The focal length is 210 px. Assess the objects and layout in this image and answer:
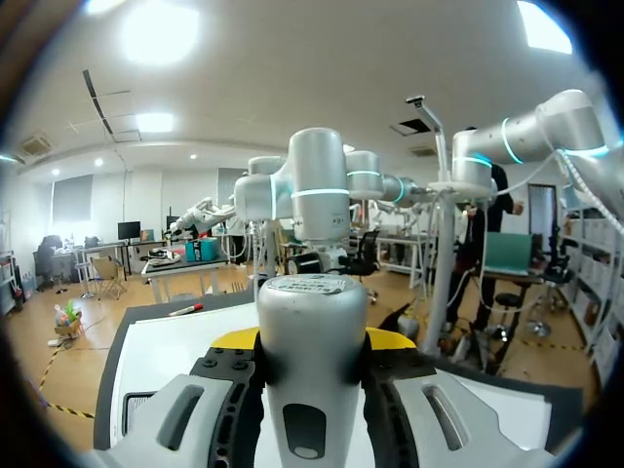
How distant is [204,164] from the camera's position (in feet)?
13.811

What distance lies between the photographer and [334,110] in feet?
8.398

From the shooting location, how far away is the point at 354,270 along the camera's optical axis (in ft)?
8.090

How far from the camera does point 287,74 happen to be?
1691 mm

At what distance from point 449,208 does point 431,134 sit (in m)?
3.064

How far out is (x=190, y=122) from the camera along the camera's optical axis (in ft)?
7.823

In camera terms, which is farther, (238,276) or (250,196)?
(238,276)

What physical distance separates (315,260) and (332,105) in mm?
2845

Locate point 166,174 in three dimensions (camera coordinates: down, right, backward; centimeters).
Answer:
(-159.7, -357.0, -373.4)

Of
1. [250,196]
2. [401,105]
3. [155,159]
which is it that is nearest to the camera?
[250,196]

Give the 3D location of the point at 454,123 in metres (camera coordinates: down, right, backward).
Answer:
(-1.867, 2.173, -2.318)

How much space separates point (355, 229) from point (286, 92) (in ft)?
10.449

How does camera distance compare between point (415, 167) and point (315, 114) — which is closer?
point (315, 114)

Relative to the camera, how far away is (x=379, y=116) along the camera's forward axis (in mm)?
2626

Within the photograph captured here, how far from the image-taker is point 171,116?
1973 millimetres

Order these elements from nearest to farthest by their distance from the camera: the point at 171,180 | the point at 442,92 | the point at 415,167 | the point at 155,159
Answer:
the point at 442,92
the point at 155,159
the point at 171,180
the point at 415,167

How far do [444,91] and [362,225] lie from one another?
11.102 ft

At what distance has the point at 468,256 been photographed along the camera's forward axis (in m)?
0.950

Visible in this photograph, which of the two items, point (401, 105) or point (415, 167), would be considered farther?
point (415, 167)

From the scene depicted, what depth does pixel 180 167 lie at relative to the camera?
3975mm

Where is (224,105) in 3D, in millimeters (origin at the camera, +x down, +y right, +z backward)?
(-1861, -1266, -2170)

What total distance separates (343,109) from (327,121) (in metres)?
0.448

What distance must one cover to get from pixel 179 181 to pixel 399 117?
479.8 cm
